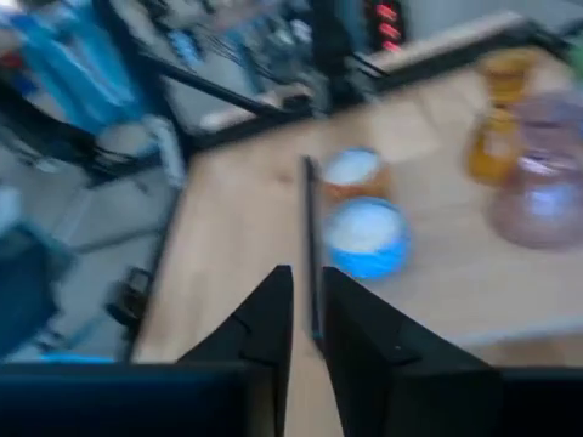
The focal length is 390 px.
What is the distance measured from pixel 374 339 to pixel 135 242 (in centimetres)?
234.6

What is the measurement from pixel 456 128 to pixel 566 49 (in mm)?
250

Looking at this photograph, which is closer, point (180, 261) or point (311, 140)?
point (180, 261)

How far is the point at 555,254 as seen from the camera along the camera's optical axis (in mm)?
269

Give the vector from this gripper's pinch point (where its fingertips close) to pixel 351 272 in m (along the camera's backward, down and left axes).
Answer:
(-0.180, 0.021, -0.038)

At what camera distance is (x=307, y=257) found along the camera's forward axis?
294 mm

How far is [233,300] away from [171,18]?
1.874 m

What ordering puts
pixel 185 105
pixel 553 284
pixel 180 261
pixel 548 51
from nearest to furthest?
pixel 553 284, pixel 180 261, pixel 548 51, pixel 185 105

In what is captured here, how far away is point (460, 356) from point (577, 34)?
84.9cm

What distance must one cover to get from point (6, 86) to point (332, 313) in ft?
3.021

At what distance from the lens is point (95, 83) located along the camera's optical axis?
2249 mm

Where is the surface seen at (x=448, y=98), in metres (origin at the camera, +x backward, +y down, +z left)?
(-0.713, -0.213, -0.279)

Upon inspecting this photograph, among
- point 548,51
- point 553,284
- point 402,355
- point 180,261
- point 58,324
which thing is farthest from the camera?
point 58,324

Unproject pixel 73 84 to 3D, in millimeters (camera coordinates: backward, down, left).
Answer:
(-2245, -789, 1283)

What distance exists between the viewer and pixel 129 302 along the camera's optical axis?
1.788 ft

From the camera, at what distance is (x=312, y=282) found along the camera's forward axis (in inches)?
10.77

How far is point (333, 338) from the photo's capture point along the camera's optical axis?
0.292 feet

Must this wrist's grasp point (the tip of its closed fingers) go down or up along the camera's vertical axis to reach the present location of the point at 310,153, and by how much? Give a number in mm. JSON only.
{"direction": "up", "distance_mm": 138}

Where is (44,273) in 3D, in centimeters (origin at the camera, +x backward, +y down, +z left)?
(-127.8, 18.6, 82.9)

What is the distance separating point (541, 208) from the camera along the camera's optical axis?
0.871ft

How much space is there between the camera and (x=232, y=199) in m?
0.708

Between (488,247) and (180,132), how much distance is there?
71.3 cm

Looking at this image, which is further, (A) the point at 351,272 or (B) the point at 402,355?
(A) the point at 351,272

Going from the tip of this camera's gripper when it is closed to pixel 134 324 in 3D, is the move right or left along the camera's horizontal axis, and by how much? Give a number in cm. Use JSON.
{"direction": "left", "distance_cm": 22.8}

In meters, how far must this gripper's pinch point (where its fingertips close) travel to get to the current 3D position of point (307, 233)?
0.202

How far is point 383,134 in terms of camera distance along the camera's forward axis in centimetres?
70.0
